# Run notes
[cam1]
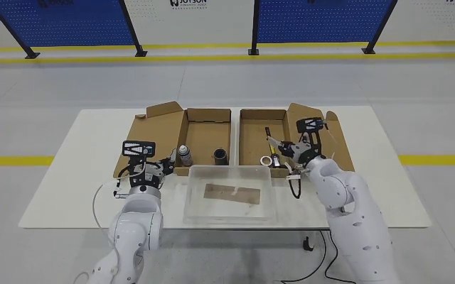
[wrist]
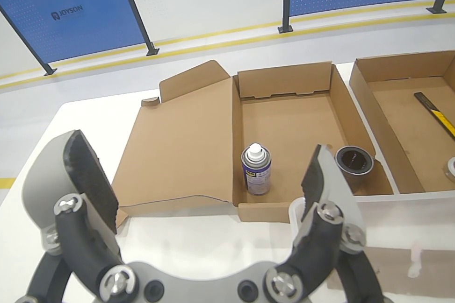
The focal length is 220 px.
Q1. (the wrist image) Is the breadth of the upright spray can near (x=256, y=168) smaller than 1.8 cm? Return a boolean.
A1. False

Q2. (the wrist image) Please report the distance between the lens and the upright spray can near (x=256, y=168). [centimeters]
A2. 32.5 cm.

